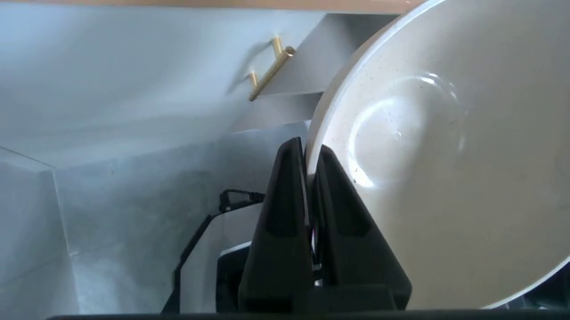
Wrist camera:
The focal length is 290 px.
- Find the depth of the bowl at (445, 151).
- 16.7 centimeters
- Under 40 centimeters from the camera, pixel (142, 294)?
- No
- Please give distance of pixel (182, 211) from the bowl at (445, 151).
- 84.6 centimeters
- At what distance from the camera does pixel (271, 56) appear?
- 37.8 centimeters
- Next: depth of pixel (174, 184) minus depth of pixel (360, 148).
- 72.8 centimeters
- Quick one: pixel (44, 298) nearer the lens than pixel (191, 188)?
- Yes
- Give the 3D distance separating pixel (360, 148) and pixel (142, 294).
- 93.2 centimeters
